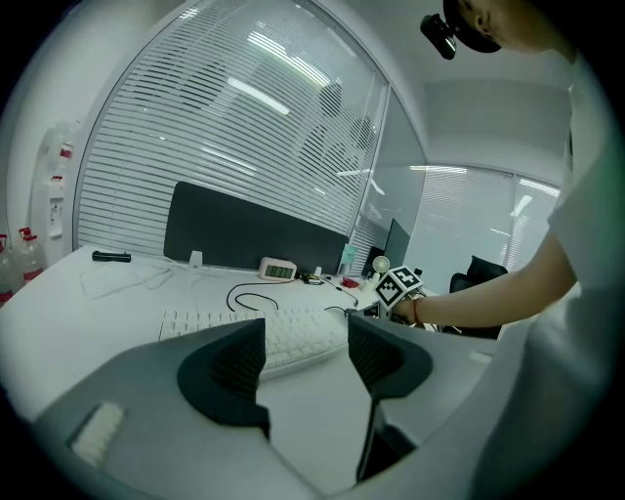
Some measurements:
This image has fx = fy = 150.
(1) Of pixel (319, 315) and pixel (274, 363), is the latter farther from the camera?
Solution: No.
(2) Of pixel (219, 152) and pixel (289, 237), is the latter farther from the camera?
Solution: Yes.
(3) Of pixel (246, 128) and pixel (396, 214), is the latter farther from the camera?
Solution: Yes.
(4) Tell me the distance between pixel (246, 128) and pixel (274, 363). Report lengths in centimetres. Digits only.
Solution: 66.7
